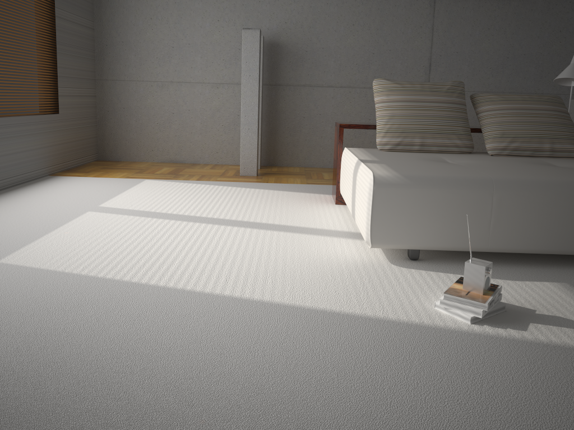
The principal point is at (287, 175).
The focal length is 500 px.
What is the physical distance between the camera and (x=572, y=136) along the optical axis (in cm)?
390

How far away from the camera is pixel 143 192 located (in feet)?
15.3

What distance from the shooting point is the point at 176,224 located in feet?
11.7

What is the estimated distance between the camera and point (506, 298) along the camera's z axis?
238 cm

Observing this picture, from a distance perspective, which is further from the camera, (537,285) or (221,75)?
(221,75)

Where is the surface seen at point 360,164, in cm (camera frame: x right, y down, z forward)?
(48, -7, 323)

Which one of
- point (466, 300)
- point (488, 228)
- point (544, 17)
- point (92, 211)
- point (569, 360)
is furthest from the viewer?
point (544, 17)

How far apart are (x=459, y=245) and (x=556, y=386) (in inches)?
47.2

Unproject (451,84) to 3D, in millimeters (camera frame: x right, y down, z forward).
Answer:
(1401, -777, 4218)

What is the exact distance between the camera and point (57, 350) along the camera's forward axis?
5.81 feet

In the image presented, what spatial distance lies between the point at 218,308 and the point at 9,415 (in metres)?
0.91

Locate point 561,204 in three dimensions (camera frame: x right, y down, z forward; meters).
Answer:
(1.53, 0.16, 2.76)

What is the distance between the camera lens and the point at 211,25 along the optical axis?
256 inches

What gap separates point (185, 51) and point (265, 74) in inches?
43.0

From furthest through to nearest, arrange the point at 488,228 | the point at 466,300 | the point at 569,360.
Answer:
the point at 488,228 > the point at 466,300 > the point at 569,360

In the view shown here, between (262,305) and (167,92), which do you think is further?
(167,92)

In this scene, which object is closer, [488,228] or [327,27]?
[488,228]

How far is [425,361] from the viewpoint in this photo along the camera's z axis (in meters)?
1.78

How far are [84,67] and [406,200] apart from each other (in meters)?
4.98

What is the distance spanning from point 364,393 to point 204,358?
0.57m

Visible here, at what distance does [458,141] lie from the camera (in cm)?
398

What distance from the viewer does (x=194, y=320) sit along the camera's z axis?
2042 mm

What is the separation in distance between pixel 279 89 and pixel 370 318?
15.9 ft
